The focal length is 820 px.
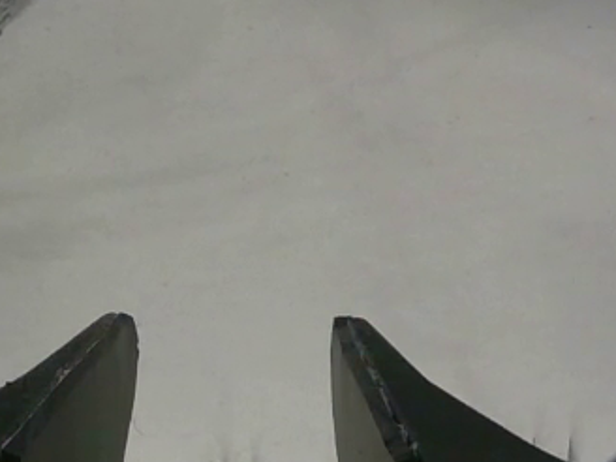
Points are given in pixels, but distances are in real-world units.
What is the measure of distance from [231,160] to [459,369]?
100 mm

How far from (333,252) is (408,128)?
46 millimetres

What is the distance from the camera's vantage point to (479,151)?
24.5cm

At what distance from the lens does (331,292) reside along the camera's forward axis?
26.4 cm

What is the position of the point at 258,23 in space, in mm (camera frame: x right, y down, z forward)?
(-15, -61, 240)

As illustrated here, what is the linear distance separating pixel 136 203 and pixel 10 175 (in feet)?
0.14

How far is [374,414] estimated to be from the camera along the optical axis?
0.313 feet

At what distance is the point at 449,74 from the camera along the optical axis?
9.40 inches

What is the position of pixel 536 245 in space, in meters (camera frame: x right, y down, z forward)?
(0.069, 0.004, 0.252)

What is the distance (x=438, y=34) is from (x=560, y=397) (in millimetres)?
123

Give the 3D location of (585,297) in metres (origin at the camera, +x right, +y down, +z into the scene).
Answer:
(0.085, 0.021, 0.256)

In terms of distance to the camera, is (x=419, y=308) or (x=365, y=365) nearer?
(x=365, y=365)

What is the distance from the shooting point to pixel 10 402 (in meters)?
0.10

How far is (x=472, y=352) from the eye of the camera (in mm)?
266

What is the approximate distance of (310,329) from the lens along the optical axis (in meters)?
0.27

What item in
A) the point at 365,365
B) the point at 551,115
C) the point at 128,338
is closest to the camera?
the point at 365,365

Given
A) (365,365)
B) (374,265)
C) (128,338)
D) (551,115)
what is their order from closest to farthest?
1. (365,365)
2. (128,338)
3. (551,115)
4. (374,265)

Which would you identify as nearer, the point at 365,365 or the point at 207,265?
the point at 365,365

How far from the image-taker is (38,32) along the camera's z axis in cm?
24.7

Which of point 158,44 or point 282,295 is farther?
point 282,295

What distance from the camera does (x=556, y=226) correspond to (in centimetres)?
25.0

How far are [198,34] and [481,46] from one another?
8.3cm

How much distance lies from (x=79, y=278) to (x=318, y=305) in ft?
0.27
